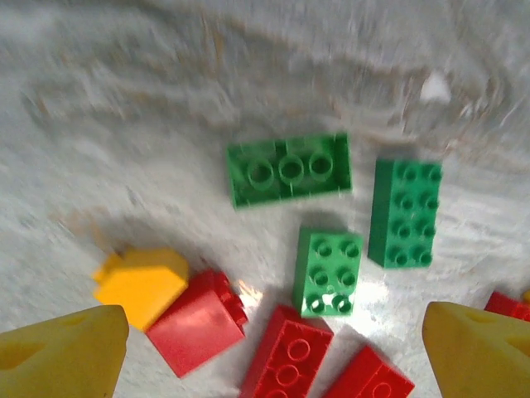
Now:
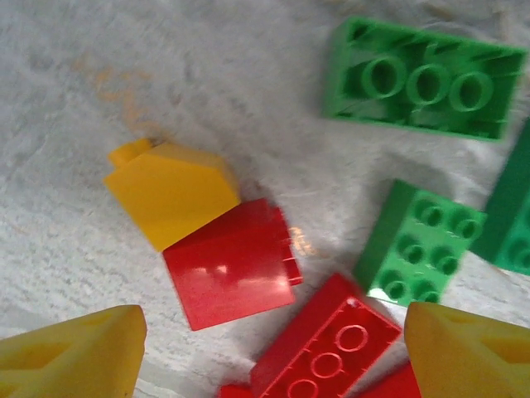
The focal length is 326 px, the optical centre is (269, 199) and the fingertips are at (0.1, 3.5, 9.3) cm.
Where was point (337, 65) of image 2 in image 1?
[229, 172]
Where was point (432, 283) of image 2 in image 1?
[342, 293]
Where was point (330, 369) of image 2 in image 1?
[291, 377]
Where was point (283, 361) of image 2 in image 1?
[255, 381]
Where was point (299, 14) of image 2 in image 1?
[196, 139]
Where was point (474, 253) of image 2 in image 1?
[374, 261]
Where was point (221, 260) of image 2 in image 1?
[187, 322]
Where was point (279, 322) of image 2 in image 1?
[249, 352]
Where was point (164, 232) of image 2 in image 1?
[143, 317]
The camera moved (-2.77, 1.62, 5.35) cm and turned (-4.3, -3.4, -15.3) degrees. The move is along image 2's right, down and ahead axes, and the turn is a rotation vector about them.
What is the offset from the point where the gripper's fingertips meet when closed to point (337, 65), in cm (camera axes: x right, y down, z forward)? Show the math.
Same point in image 1: (229, 172)
Lens distortion: small
Corrected for the turn = (229, 172) rotated by (4.3, 3.4, 15.3) degrees = (260, 141)
Disparity in x = 260 − 337 = -77 px
Pixels from centre = 260 − 269 = -9 px
Depth = (focal length × move right − pixels from centre × move ahead) / disparity = (326 × (-2.77) − (-9) × 5.35) / (-77) = (-903.02 − (-48.15)) / (-77) = -854.87 / (-77) = 11.1 cm
Right of the camera = (x − centre x) × depth / focal length = (337 − 269) × 11.1 / 326 = 2.3 cm
Down from the camera = (y − centre y) × depth / focal length = (65 − 199) × 11.1 / 326 = -4.6 cm
Offset = (right, down, depth) − fingertips = (2.3, -4.6, 11.1) − (0.1, 3.5, 9.3) = (2.2, -8.1, 1.8) cm
Between the fingers? no
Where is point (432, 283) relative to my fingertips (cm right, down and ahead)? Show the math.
Same point in image 1: (342, 293)
Lens distortion: small
Corrected for the turn = (342, 293) rotated by (4.3, 3.4, 15.3) degrees = (337, 287)
Disparity in x = 337 − 432 = -95 px
Pixels from centre = 337 − 269 = 68 px
Depth = (focal length × move right − pixels from centre × move ahead) / disparity = (326 × (-2.77) − 68 × 5.35) / (-95) = (-903.02 − 363.8) / (-95) = -1266.82 / (-95) = 13.3 cm
Right of the camera = (x − centre x) × depth / focal length = (432 − 269) × 13.3 / 326 = 6.7 cm
Down from the camera = (y − centre y) × depth / focal length = (283 − 199) × 13.3 / 326 = 3.4 cm
Offset = (right, down, depth) − fingertips = (6.7, 3.4, 13.3) − (0.1, 3.5, 9.3) = (6.6, -0.1, 4.0) cm
Between the fingers? no
